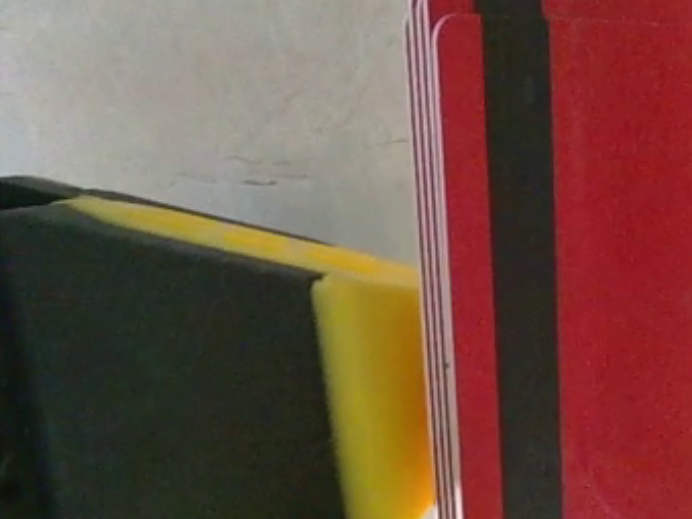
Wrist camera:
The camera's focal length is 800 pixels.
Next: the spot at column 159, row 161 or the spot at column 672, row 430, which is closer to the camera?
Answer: the spot at column 672, row 430
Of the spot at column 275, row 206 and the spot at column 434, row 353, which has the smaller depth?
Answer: the spot at column 434, row 353
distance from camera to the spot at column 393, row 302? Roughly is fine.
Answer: 9 centimeters
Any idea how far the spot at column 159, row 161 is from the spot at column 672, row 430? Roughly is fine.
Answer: 13 centimeters
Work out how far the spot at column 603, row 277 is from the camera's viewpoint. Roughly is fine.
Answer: 9 centimeters
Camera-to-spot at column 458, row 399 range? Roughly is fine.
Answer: 8 centimeters
